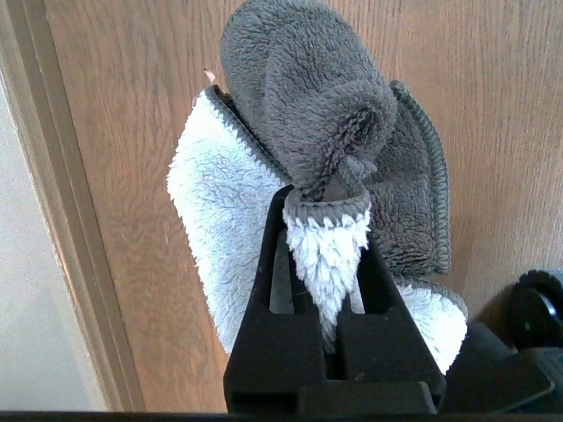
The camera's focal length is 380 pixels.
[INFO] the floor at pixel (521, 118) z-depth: 44.2 cm
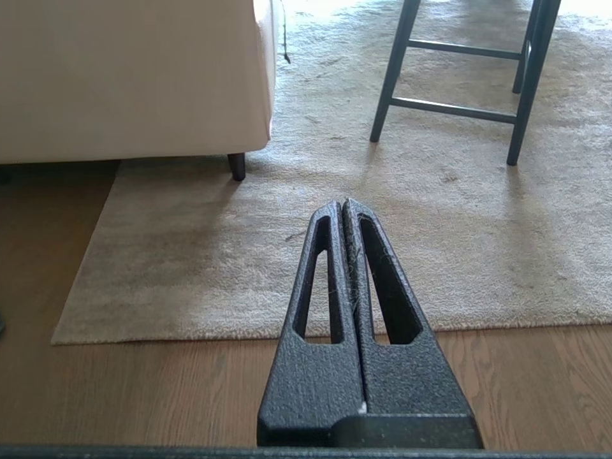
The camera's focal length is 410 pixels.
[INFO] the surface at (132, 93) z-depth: 81.1 cm
